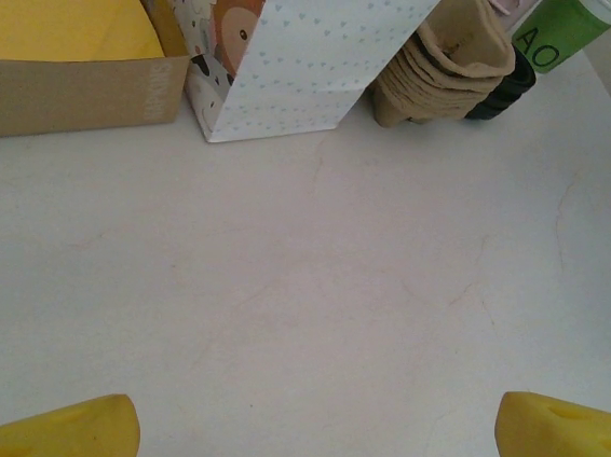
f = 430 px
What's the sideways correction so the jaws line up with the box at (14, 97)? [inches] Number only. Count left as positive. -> 5.9
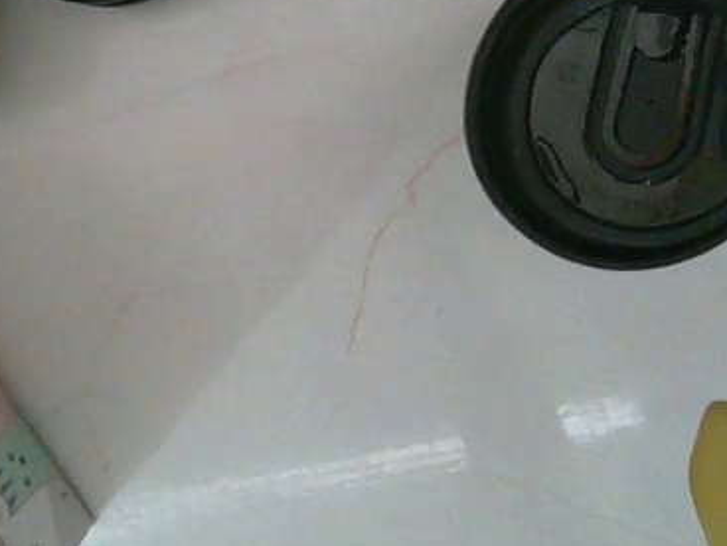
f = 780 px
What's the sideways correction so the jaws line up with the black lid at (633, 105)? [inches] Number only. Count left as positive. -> -3.3
